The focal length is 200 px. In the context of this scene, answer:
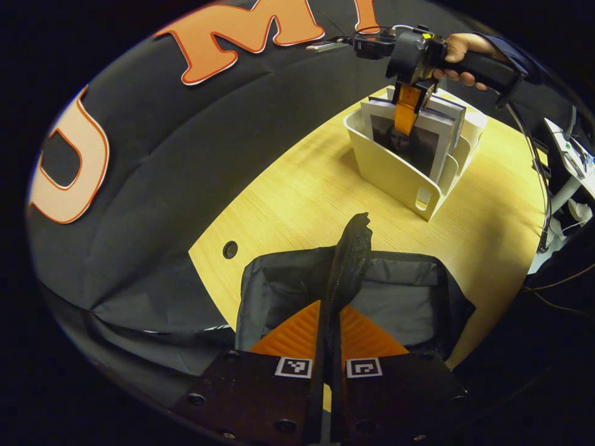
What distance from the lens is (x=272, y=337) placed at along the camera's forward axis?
0.291 feet

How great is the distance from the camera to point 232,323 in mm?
419

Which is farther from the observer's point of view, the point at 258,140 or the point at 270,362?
the point at 258,140

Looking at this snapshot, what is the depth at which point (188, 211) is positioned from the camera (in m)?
0.498

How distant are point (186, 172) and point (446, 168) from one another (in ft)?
1.876

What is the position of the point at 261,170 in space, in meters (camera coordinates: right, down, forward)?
(-0.117, -0.186, 0.598)

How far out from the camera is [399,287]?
1.015 ft

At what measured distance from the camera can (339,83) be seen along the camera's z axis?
18.61 inches

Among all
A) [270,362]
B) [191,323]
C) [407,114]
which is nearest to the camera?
[270,362]

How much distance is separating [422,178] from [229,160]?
451 mm

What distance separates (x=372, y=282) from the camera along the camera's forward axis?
33.1cm

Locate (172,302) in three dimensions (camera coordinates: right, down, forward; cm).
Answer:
(-50.5, 34.3, 60.9)

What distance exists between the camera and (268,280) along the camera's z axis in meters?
0.371

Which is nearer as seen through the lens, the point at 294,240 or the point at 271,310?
the point at 271,310

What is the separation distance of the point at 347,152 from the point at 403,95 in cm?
35.9

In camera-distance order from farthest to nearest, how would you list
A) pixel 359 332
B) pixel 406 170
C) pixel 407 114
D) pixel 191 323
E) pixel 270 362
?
pixel 191 323, pixel 406 170, pixel 407 114, pixel 359 332, pixel 270 362

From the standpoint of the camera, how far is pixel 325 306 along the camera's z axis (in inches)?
4.78

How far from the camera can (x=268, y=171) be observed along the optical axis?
61.2 cm

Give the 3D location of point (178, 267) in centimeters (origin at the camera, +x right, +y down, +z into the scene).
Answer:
(-42.9, 17.4, 59.7)

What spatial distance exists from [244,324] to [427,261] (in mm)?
366

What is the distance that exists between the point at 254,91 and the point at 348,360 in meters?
0.520

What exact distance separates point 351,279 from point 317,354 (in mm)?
73
